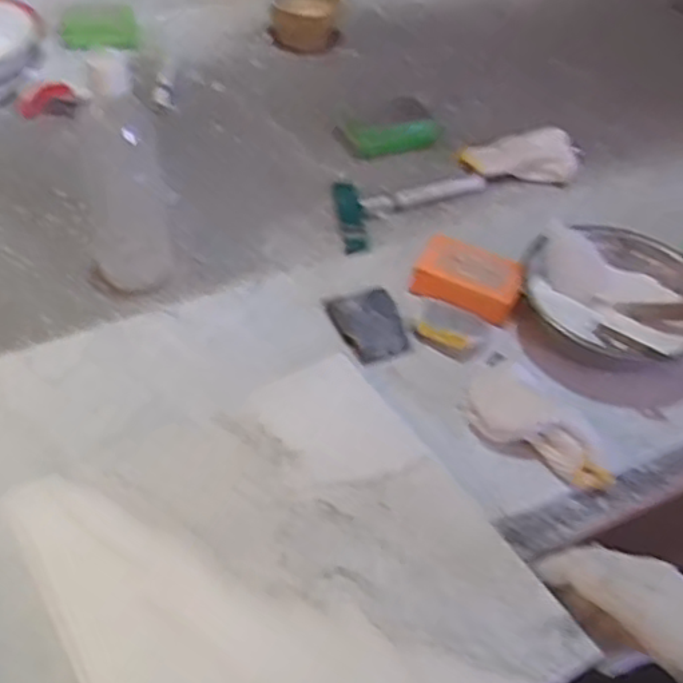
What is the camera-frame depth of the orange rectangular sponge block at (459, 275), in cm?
70.7
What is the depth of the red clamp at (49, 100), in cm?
87.8
